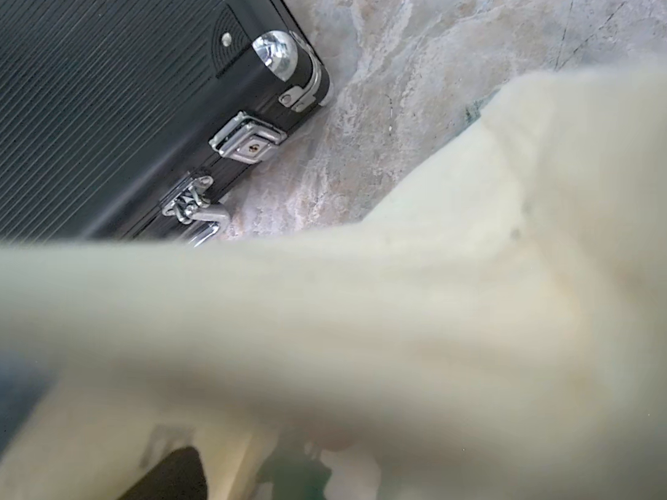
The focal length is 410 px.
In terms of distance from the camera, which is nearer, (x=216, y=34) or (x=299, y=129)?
(x=216, y=34)

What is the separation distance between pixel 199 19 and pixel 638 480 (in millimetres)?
251

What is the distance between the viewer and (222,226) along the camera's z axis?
11.64 inches

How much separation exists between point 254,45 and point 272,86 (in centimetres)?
2.1

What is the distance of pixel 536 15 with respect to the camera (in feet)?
0.70

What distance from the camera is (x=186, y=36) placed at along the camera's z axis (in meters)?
0.23

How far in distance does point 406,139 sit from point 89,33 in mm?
182

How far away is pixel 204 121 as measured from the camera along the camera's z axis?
0.23 metres

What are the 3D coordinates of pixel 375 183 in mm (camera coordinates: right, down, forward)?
(28, -38, 251)

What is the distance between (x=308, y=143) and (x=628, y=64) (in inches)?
7.47

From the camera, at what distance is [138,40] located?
0.795 ft

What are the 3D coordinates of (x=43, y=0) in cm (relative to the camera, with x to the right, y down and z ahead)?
(-15.9, -13.1, 26.6)

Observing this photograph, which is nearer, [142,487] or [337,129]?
[142,487]

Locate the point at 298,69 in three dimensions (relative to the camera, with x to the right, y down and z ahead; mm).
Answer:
(-17, -92, 232)

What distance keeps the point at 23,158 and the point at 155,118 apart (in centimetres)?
9.0

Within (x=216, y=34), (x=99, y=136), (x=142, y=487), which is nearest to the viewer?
(x=142, y=487)

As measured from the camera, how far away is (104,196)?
0.26 m

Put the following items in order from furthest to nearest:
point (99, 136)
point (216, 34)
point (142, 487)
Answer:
1. point (99, 136)
2. point (216, 34)
3. point (142, 487)

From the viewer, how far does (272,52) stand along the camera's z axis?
217mm

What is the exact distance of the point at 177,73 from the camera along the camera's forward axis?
0.764 feet

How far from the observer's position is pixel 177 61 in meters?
0.23

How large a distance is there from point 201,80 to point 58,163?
0.10 m

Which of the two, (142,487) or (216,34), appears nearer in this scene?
(142,487)
